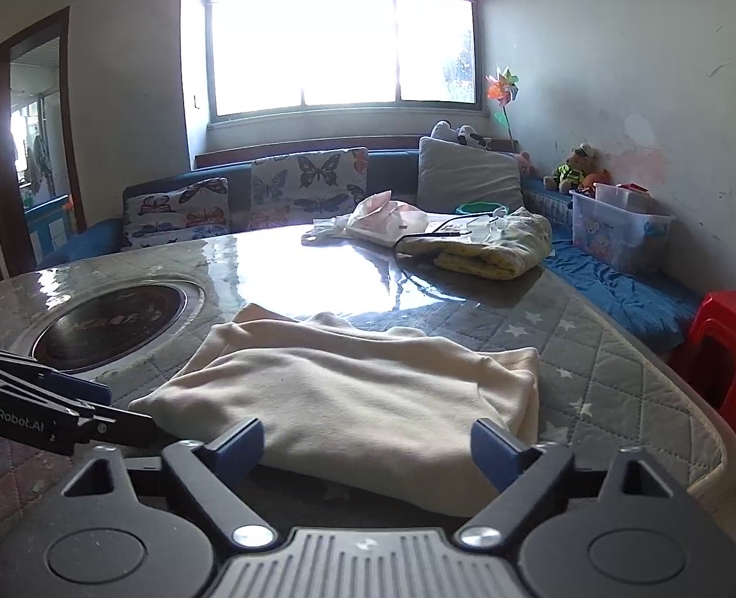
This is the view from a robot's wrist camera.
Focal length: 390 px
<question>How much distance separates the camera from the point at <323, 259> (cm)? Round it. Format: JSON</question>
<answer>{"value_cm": 57}</answer>
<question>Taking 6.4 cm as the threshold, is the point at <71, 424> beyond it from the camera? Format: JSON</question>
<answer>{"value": true}</answer>
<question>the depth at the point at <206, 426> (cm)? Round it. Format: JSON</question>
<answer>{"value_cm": 23}</answer>
